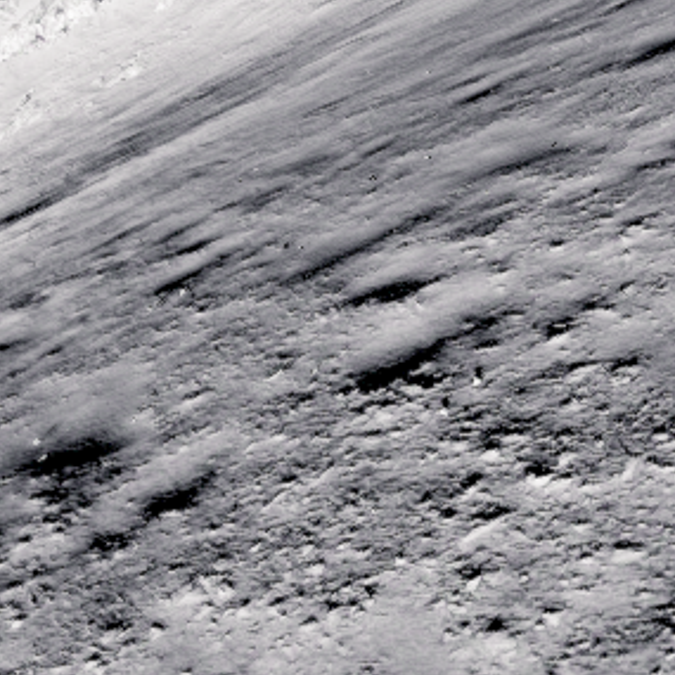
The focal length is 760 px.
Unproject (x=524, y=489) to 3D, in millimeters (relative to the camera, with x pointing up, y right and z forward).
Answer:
(-595, 721, 2874)

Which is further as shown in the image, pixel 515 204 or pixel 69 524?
pixel 515 204

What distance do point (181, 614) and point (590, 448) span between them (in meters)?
1.79

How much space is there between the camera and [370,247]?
599 centimetres

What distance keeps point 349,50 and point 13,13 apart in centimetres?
5277

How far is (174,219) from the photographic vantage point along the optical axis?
10498 millimetres

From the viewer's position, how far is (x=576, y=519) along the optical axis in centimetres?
263

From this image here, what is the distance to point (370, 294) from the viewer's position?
5.15 m

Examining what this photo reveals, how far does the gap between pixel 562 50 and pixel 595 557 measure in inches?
317

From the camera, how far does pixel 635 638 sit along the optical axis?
2.12m

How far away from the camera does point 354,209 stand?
7176 millimetres

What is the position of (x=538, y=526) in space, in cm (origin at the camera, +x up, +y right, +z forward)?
(-69, 72, 267)

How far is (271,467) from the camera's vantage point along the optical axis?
3761 mm

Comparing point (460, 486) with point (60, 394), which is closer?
point (460, 486)

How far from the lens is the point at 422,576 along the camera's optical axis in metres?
2.68

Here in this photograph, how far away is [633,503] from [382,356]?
1947 millimetres

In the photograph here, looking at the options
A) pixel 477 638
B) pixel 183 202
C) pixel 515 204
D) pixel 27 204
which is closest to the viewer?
pixel 477 638

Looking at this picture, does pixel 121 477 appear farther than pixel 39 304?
No

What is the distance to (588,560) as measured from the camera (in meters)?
2.44

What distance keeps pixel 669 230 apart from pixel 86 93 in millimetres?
48885

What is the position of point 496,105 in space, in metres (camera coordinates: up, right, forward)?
(2.39, 1.67, 8.25)

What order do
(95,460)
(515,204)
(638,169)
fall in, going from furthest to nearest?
1. (515,204)
2. (638,169)
3. (95,460)

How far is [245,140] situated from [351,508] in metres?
11.8
